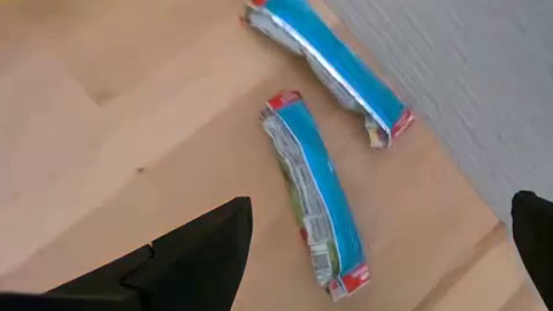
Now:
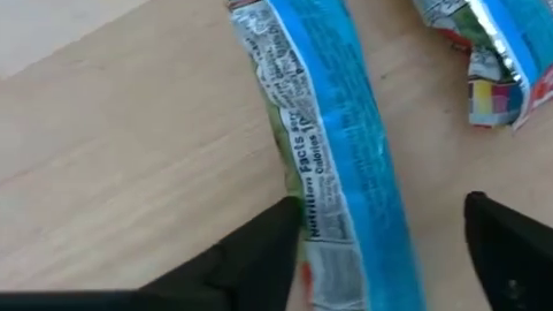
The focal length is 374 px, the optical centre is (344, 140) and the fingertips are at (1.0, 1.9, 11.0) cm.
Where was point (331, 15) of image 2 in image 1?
[303, 116]
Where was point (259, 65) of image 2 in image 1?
[275, 141]
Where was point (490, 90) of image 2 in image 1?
[375, 132]
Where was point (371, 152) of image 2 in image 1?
[328, 170]
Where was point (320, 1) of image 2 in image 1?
[297, 110]
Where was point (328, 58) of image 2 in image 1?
[305, 134]
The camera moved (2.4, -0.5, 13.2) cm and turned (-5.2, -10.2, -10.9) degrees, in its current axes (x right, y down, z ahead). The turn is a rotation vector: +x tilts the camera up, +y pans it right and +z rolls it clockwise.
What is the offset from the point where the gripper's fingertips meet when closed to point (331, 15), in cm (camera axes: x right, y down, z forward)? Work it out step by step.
Same point in image 1: (303, 116)
Lens distortion: small
With the camera's turn undone = (303, 116) rotated by (5.2, 10.2, 10.9) degrees = (378, 81)
Parallax in y = 81 - 15 = 66 px
Pixels from centre = 81 - 140 = -59 px
Depth = (focal length * move down - pixels from centre * move ahead) / parallax = (374 * (-0.5) - (-59) * 13.2) / 66 = (-187 - (-778.8)) / 66 = 591.8 / 66 = 9.0 cm
Right of the camera = (x - centre x) * depth / focal length = (331 - 344) * 9.0 / 374 = -0.3 cm
Down from the camera = (y - centre y) * depth / focal length = (15 - 140) * 9.0 / 374 = -3.0 cm
Offset = (right, down, depth) - fingertips = (-0.3, -3.0, 9.0) - (1.0, 1.9, 11.0) = (-1.3, -4.9, -2.0) cm
Would closing now pinch that exact spot? no
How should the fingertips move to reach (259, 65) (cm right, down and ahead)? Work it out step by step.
Same point in image 1: (275, 141)
Lens distortion: small
With the camera's turn undone = (275, 141) rotated by (5.2, 10.2, 10.9) degrees = (346, 101)
Parallax in x = 346 - 259 = 87 px
Pixels from centre = 346 - 344 = 2 px
Depth = (focal length * move right - pixels from centre * move ahead) / parallax = (374 * 2.4 - 2 * 13.2) / 87 = (897.6 - 26.4) / 87 = 871.2 / 87 = 10.0 cm
Right of the camera = (x - centre x) * depth / focal length = (259 - 344) * 10.0 / 374 = -2.3 cm
Down from the camera = (y - centre y) * depth / focal length = (65 - 140) * 10.0 / 374 = -2.0 cm
Offset = (right, down, depth) - fingertips = (-2.3, -2.0, 10.0) - (1.0, 1.9, 11.0) = (-3.3, -3.9, -1.0) cm
Would closing now pinch that exact spot? no
